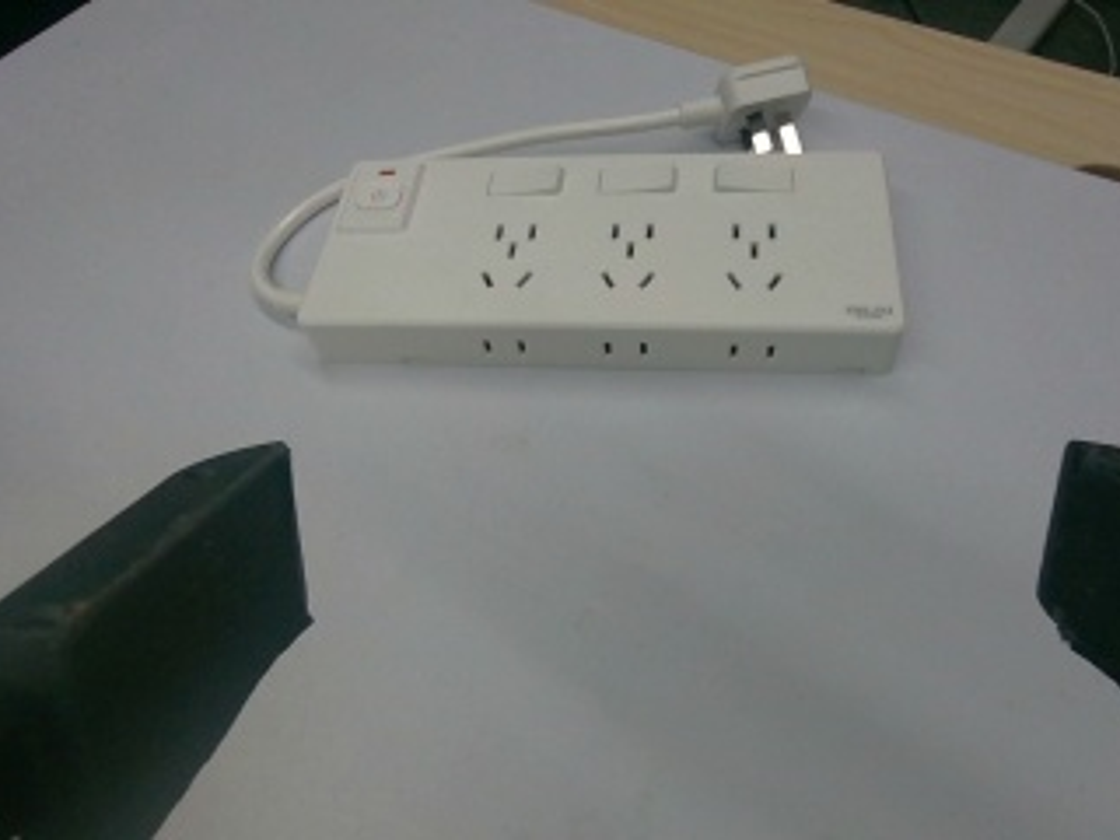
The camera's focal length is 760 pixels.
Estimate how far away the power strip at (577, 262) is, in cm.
27.8
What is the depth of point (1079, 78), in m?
0.363
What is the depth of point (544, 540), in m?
0.249
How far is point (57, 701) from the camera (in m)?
0.056
